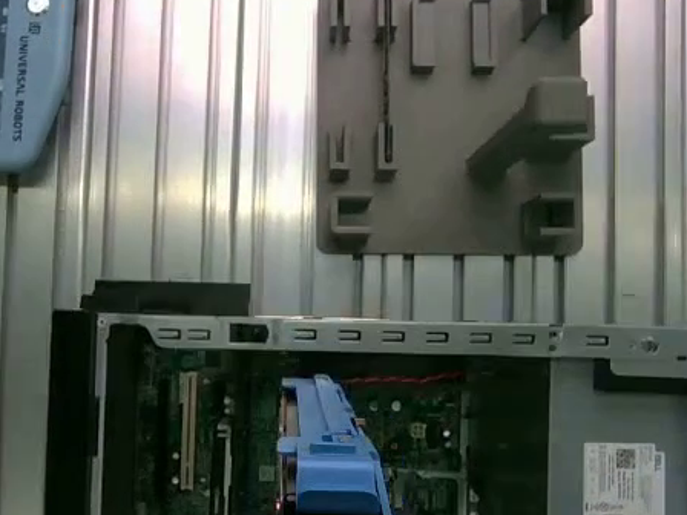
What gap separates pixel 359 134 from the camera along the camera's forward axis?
490 millimetres

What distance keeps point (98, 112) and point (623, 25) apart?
0.431 meters

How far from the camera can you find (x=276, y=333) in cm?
30.3

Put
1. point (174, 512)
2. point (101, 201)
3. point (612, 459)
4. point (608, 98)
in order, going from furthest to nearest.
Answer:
point (608, 98) → point (101, 201) → point (174, 512) → point (612, 459)

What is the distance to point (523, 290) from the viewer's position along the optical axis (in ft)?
1.621

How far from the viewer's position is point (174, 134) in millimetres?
489

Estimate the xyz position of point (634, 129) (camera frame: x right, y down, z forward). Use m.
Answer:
(0.232, -0.102, 0.517)

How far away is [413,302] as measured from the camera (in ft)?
1.595

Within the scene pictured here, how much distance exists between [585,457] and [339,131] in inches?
11.43

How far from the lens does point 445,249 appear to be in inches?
19.20

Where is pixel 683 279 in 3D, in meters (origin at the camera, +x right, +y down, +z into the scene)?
(0.268, 0.019, 0.505)

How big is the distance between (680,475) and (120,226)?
0.410 m

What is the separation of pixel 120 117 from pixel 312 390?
0.349 meters

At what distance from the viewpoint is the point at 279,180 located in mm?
491

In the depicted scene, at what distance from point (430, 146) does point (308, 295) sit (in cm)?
15.1

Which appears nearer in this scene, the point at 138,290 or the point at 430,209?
the point at 138,290

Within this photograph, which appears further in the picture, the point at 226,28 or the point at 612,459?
the point at 226,28

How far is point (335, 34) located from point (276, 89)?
0.062m

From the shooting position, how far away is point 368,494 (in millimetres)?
125

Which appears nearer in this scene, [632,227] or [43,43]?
[43,43]

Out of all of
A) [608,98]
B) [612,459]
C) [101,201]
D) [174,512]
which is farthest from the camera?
[608,98]

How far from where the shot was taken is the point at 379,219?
485 millimetres

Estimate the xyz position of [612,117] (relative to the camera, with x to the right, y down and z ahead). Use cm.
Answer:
(21.5, -11.2, 51.7)
